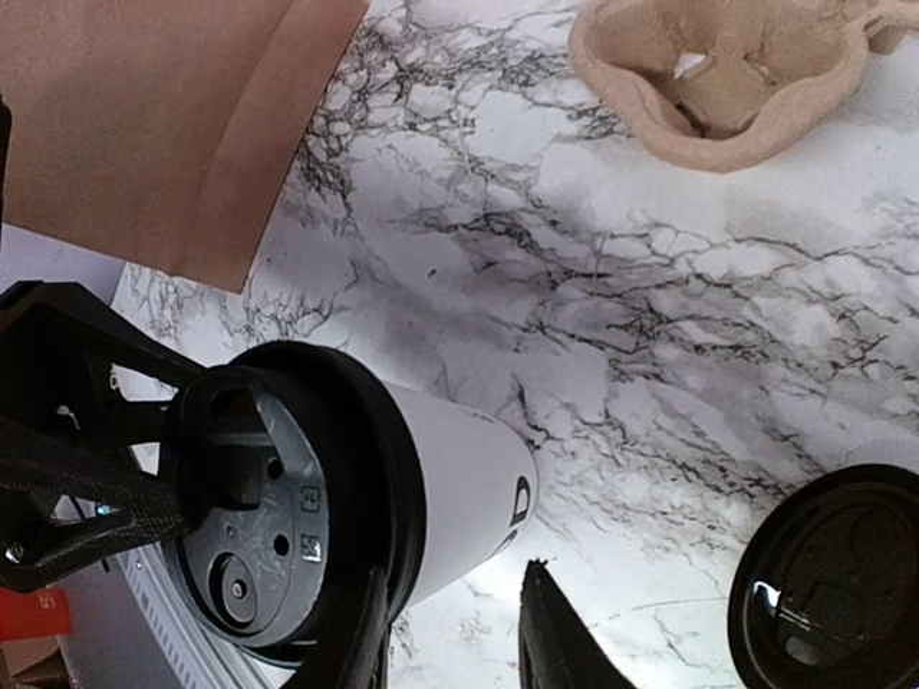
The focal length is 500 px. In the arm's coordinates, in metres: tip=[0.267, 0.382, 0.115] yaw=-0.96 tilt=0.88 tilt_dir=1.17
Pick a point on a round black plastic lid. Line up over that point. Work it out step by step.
Round black plastic lid: pixel (824, 594)
Where the gripper would land: (596, 529)
Gap right in the image ≈ 0.088 m
Gap up in the image ≈ -0.029 m
Image right, in the arm's axes = (cos(yaw), sin(yaw)) = (cos(-0.96), sin(-0.96)) = (0.574, -0.819)
Image up, in the arm's axes = (-sin(yaw), cos(yaw)) = (0.819, 0.574)
Move = gap right × image right + gap up × image up = 0.088 × (0.574, -0.819) + (-0.029) × (0.819, 0.574) = (0.027, -0.089) m
New position = tip + move = (0.267, 0.382) + (0.027, -0.089) = (0.294, 0.293) m
Distance to move = √(0.027² + (-0.089)²) = 0.093 m
Lined up before the move (within 0.02 m)? 0.093 ≥ 0.02, so no
